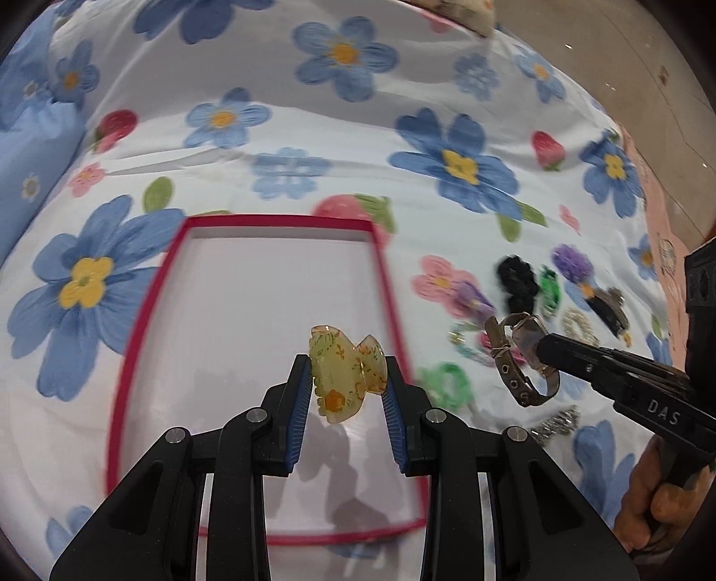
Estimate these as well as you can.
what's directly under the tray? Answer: The tray is lying on a white sheet with a floral print.
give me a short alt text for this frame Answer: Gripper holding a pale yellow hair clip with a flower pattern above a tray, with small accessories scattered to the right.
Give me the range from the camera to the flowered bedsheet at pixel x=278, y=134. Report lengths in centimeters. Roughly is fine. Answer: approximately 37 cm
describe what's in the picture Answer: A black gripper holds a small patterned yellow item over a white tray with a red rim, while another gripper at right holds a brown strap with metal eyelets near a pile of colorful hair ties and trinkets on a flowered sheet.
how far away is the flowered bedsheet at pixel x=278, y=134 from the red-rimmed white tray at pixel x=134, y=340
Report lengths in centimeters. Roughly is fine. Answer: approximately 36 cm
